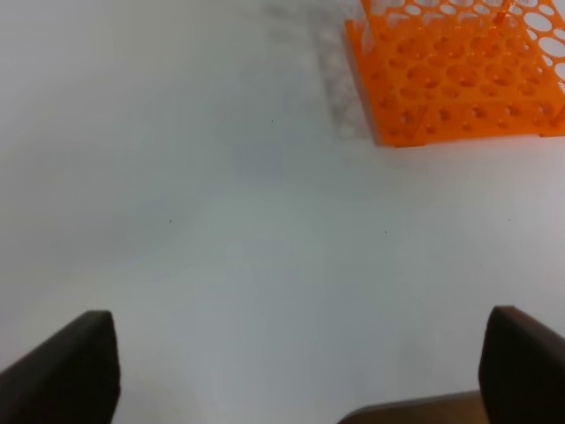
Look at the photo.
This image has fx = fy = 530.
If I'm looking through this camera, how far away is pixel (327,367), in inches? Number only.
13.0

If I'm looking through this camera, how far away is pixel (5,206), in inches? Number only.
14.3

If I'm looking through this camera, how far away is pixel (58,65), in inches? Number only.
17.6

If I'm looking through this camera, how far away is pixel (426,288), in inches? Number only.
14.7

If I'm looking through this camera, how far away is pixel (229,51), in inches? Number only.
19.3

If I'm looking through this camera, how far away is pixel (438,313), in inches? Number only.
14.3

